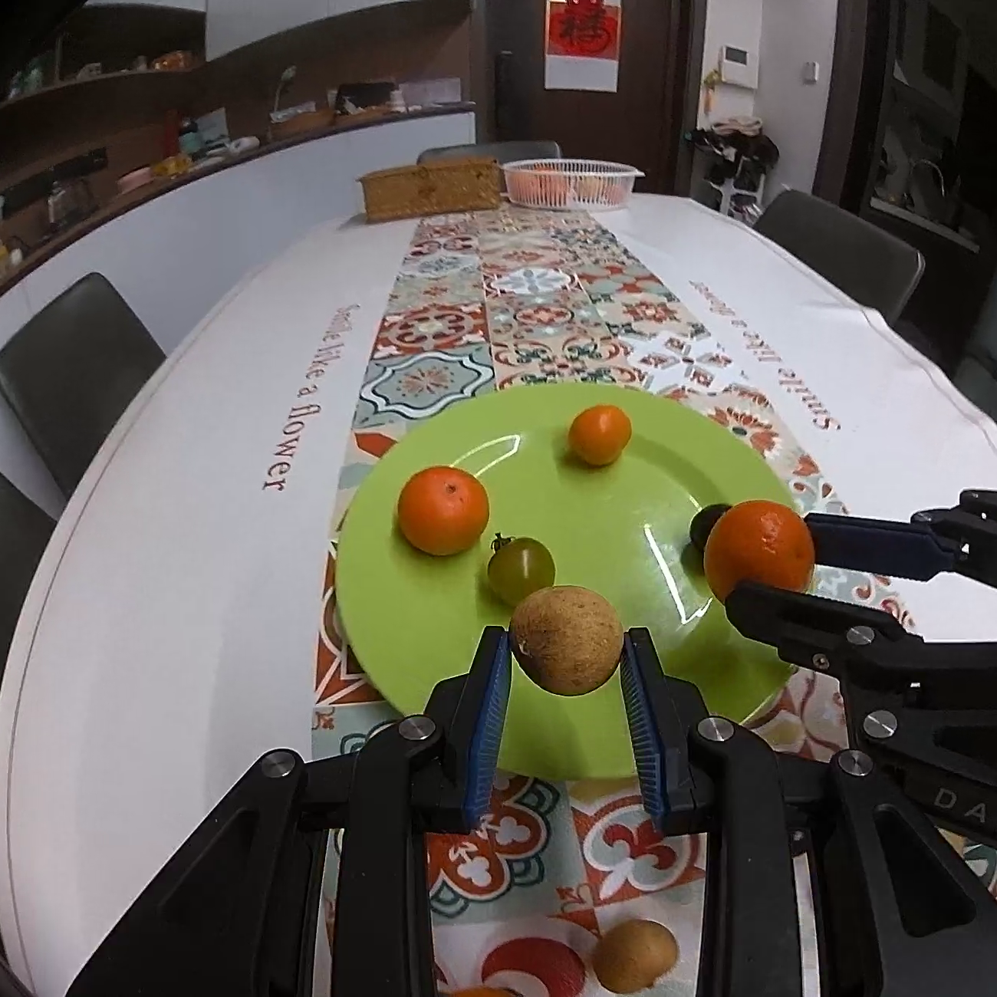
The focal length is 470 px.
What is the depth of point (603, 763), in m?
0.14
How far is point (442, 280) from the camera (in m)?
0.46
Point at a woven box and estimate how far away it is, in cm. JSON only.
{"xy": [453, 185], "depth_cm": 67.0}
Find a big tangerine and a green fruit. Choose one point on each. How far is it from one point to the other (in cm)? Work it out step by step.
Big tangerine: pixel (445, 503), depth ≈ 19.5 cm
Green fruit: pixel (521, 566), depth ≈ 18.6 cm
Gap in the image plane ≈ 4.2 cm
Depth gap = 19.5 - 18.6 = 0.9 cm
Distance = √(gap in the image plane² + depth gap²) = √(4.2² + 0.9²) = 4.3 cm
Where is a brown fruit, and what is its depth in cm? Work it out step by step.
Location: (564, 631)
Opposite edges: (510, 640), (622, 640)
Apparent size = 622 - 510 = 112 px
Physical size ≈ 2.7 cm
Depth = focal length · physical size / apparent size = 470 · 2.7 / 112 = 11.3 cm
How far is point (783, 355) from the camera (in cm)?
37.0
